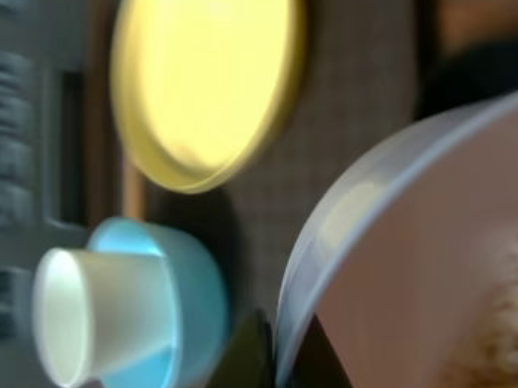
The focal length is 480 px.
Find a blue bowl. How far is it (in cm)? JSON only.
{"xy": [140, 385], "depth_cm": 29.7}
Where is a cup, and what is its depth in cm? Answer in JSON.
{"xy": [104, 317], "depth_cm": 25.7}
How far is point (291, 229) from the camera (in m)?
0.270
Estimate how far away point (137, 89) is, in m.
0.363
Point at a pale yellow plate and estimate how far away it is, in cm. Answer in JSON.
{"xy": [210, 21], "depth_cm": 31.3}
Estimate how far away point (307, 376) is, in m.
0.069
